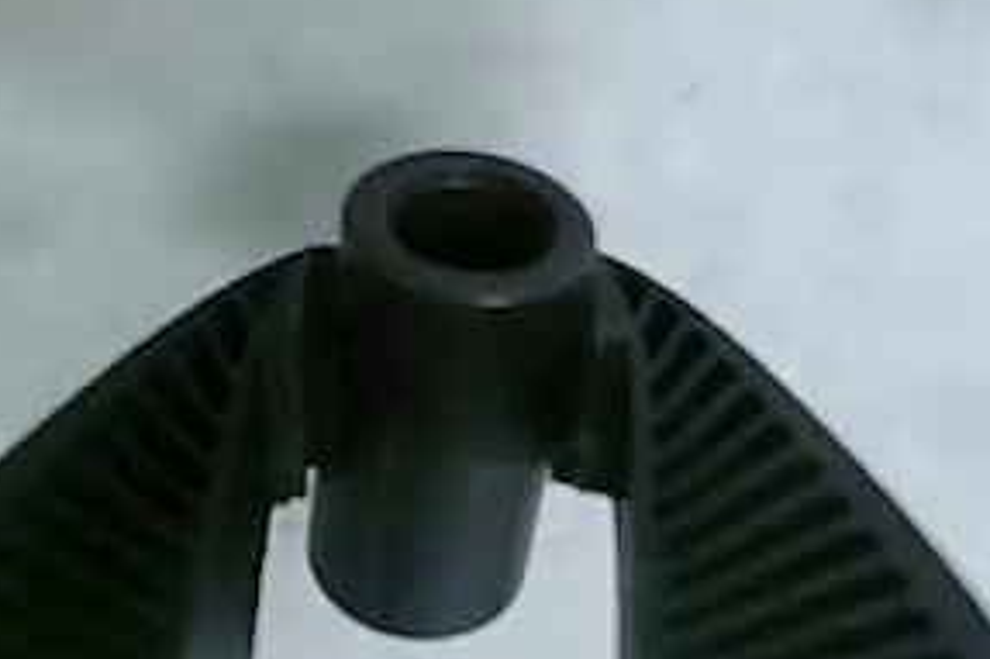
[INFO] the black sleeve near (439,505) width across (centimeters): 2.5
